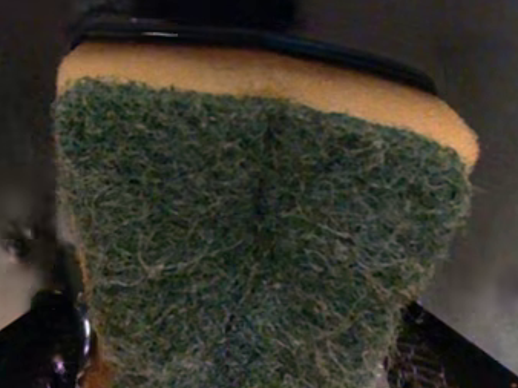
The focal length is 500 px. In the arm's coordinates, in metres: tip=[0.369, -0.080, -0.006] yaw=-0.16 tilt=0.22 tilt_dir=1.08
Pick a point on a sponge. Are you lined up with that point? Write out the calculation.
Sponge: at (258, 272)
Going straight down, the gripper lands at: (225, 323)
Offset right in the picture ≈ 0.004 m
Offset up in the picture ≈ 0.018 m
Picture right, in the arm's axes = (cos(yaw), sin(yaw)) = (cos(-0.16), sin(-0.16)) = (0.987, -0.159)
Picture up, in the arm's axes = (-sin(yaw), cos(yaw)) = (0.159, 0.987)
Move = offset right × picture right + offset up × picture up = 0.004 × (0.987, -0.159) + 0.018 × (0.159, 0.987) = (0.007, 0.017) m
Target = tip + move = (0.369, -0.080) + (0.007, 0.017) = (0.376, -0.063) m
Distance to move = √(0.007² + 0.017²) = 0.018 m
Lined up (within 0.02 m)? 0.018 < 0.02, so yes
